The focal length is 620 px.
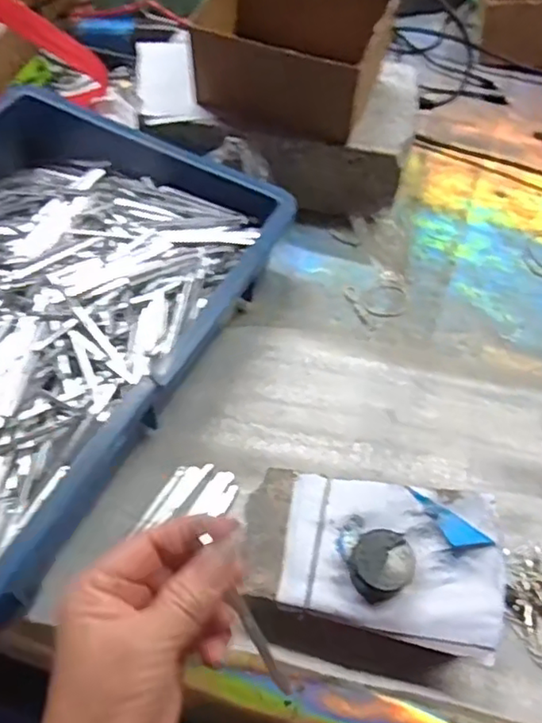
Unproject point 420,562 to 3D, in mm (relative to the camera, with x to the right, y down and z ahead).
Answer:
(96, 128, 386)

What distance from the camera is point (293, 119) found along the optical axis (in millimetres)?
549

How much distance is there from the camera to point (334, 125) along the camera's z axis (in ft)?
1.773

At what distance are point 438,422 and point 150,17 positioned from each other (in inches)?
20.77

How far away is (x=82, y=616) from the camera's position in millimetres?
251

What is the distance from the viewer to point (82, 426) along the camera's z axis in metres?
0.427

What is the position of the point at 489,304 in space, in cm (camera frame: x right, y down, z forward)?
(19.6, -5.0, 55.9)

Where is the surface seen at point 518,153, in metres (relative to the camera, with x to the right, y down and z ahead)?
(0.264, -0.219, 0.673)

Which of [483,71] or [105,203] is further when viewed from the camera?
[483,71]

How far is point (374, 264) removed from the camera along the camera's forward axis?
575 millimetres

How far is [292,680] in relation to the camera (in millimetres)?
377

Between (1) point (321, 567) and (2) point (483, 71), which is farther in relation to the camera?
(2) point (483, 71)

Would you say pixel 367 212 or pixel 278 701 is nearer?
pixel 278 701

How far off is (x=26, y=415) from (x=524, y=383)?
0.395 metres

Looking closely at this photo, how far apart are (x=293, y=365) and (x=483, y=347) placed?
169 millimetres

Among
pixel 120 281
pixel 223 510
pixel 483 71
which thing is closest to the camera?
pixel 223 510

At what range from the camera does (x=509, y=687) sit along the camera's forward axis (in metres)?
0.379

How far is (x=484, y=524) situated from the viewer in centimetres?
39.3

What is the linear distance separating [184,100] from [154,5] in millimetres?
195

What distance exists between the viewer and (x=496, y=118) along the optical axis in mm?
706

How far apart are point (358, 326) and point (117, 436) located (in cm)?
23.9

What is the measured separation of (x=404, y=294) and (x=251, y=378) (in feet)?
0.546

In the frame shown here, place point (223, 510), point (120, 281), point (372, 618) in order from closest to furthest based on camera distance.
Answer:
point (372, 618), point (223, 510), point (120, 281)
